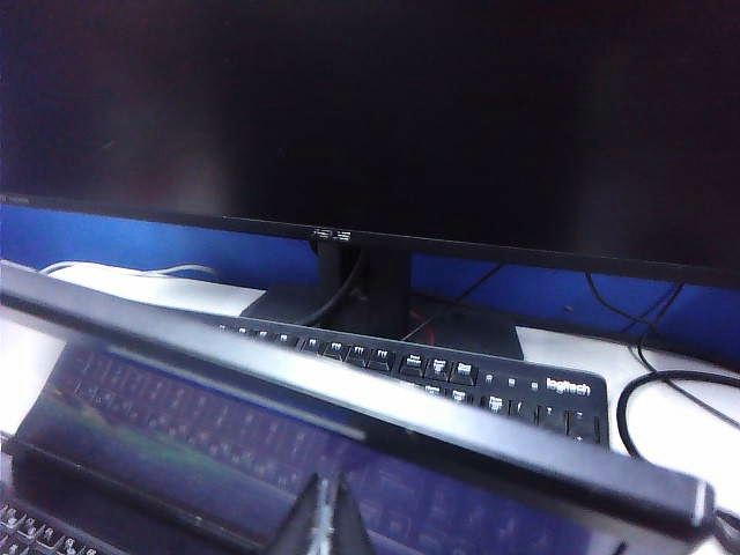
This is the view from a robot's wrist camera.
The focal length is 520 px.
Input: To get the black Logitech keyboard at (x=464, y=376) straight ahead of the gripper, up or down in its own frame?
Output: down
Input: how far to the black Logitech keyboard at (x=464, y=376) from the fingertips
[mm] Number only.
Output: 305
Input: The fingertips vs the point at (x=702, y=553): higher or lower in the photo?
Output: higher
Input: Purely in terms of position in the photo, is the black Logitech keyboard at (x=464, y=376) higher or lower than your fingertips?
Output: higher
